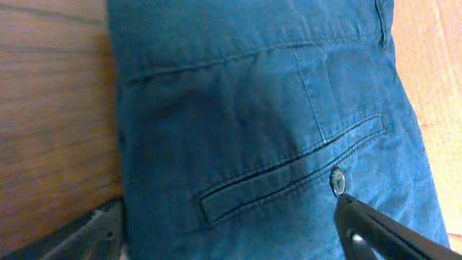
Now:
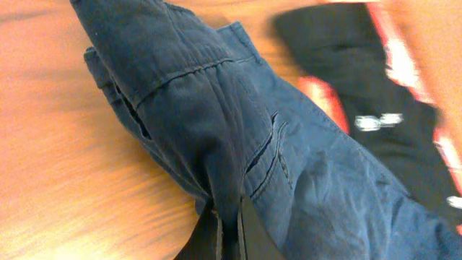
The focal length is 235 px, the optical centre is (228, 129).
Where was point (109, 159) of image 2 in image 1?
out of view
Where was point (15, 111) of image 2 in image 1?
out of view
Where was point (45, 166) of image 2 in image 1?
out of view
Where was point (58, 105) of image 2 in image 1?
out of view
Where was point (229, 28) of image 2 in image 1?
out of view
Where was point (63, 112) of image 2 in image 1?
out of view
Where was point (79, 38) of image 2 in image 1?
out of view
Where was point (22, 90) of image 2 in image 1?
out of view
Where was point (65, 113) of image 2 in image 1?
out of view
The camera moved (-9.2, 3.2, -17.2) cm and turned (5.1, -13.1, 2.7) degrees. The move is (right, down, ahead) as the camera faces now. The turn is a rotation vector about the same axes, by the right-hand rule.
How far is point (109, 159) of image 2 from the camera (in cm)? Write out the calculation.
In image 1: out of view, so can't triangulate
Depth ≈ 19.9 cm
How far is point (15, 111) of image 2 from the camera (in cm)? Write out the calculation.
In image 1: out of view, so can't triangulate
Depth ≈ 18.1 cm
